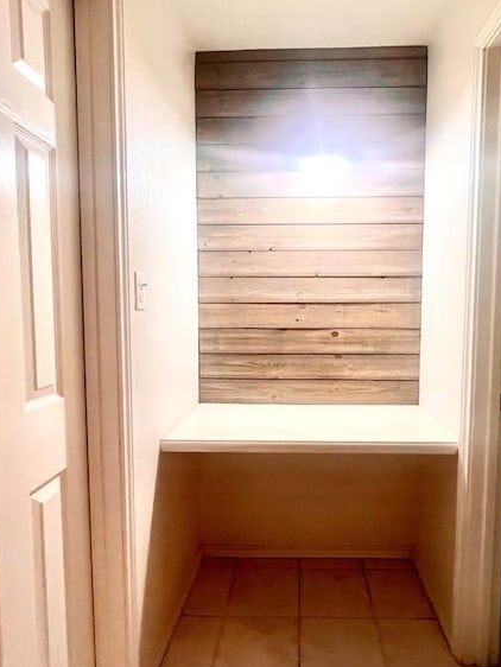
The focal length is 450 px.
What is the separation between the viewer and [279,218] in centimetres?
202

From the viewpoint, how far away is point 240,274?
2069mm

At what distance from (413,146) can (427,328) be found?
2.62 feet

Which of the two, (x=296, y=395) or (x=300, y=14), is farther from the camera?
(x=296, y=395)

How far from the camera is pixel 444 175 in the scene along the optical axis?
66.2 inches

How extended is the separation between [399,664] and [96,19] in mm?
2156

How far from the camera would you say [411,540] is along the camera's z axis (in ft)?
6.96

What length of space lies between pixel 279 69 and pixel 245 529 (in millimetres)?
2144

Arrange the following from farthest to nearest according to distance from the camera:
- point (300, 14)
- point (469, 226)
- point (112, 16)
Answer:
1. point (300, 14)
2. point (469, 226)
3. point (112, 16)

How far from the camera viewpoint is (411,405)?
2002 millimetres

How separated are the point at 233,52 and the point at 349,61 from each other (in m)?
0.51

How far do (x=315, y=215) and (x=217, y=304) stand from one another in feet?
1.96

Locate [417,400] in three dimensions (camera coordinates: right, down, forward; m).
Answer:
(0.77, 0.31, 2.00)

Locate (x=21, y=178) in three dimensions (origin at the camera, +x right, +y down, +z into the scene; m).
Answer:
(-0.48, -0.33, 1.00)

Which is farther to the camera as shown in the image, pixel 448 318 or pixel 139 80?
pixel 448 318

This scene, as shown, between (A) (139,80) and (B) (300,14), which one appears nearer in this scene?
(A) (139,80)

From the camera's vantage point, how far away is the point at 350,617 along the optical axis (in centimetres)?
175

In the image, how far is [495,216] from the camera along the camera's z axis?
4.46 ft

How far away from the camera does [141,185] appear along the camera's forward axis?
1.40 meters

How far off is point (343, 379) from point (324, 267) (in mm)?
517

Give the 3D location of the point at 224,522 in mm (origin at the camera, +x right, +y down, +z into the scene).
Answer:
(-116, 931, 2227)

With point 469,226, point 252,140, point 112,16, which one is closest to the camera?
point 112,16

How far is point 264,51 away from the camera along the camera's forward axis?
199cm
